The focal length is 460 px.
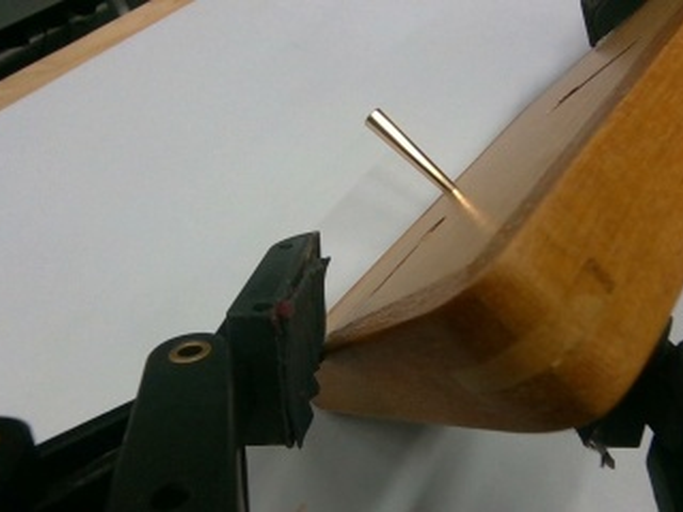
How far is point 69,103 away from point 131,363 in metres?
0.208

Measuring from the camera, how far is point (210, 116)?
10.45 inches

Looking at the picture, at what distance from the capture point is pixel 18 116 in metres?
0.300

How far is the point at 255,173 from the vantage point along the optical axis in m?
0.226

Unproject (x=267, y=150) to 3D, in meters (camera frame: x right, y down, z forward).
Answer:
(-0.036, -0.053, 0.237)

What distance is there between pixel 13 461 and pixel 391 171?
17.8cm

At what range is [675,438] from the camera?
6.6cm

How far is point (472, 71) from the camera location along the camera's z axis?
0.835 feet

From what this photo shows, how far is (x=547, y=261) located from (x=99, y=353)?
0.556ft

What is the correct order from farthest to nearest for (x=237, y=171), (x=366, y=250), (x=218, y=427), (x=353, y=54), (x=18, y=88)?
(x=18, y=88)
(x=353, y=54)
(x=237, y=171)
(x=366, y=250)
(x=218, y=427)

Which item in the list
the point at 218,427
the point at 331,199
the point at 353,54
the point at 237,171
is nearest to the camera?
the point at 218,427

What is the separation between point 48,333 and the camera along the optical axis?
0.185 meters

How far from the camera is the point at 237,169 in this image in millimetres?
230

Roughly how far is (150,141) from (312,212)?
11.4 centimetres

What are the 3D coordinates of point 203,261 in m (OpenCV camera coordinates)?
(-0.056, 0.002, 0.195)

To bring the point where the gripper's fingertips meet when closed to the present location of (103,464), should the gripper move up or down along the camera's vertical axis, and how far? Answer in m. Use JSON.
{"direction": "down", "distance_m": 0.023}

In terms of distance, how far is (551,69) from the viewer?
243 millimetres

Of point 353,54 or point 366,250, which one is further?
point 353,54

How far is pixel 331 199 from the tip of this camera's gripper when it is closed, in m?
0.103

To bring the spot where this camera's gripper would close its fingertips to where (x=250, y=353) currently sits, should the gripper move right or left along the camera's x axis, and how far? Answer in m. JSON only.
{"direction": "left", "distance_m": 0.035}

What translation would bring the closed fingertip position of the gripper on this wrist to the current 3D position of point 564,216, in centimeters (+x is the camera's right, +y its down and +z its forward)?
(0.6, -1.1, -5.7)

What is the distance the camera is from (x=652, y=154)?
0.061m

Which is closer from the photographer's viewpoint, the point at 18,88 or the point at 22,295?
the point at 22,295

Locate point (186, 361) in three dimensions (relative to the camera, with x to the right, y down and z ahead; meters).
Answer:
(-0.023, 0.016, 0.070)

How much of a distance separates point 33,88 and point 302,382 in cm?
35.3

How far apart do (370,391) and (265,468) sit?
0.217 ft
